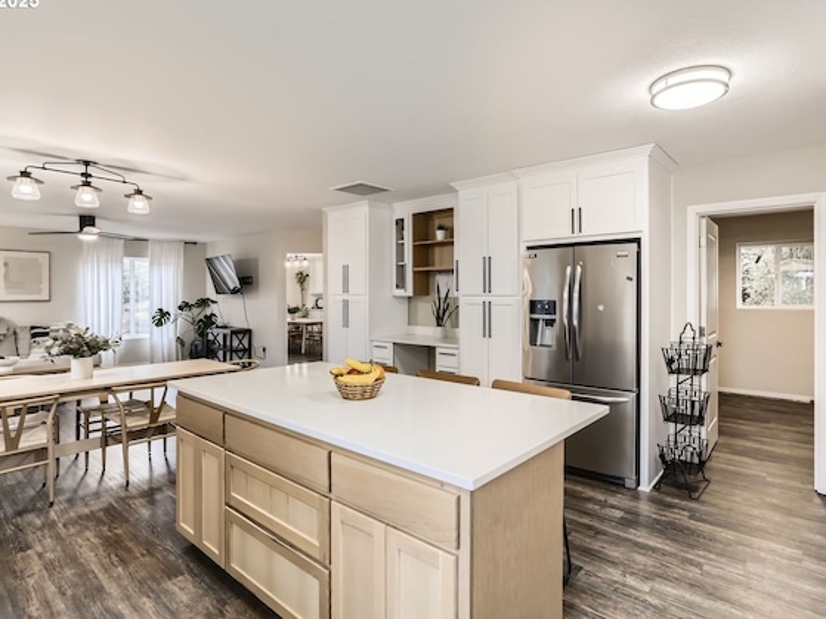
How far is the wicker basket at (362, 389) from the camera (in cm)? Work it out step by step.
Edge pixels: (335, 383), (384, 381)
Real span ≈ 22.5 cm
Apparent span = √((384 − 335)² + (383 − 381)²) = 49 px
Focal length ≈ 470 px
Depth = focal length × real span / apparent span = 470 × 22.5 / 49 = 215.8 cm
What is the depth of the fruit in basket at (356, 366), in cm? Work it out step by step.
Edge pixels: (344, 363), (373, 369)
Real span ≈ 14.0 cm
Apparent span = √((373 − 344)² + (369 − 363)²) = 30 px
Depth = focal length × real span / apparent span = 470 × 14.0 / 30 = 219.3 cm
